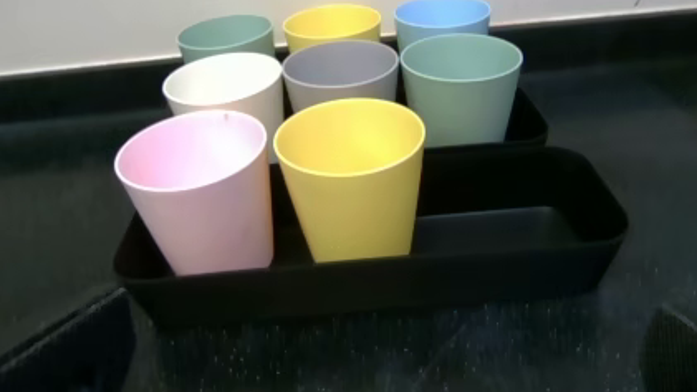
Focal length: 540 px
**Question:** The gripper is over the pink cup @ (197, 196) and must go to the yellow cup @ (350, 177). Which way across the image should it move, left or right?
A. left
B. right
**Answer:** B

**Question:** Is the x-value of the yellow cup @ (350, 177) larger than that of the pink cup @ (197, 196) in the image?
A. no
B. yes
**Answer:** B

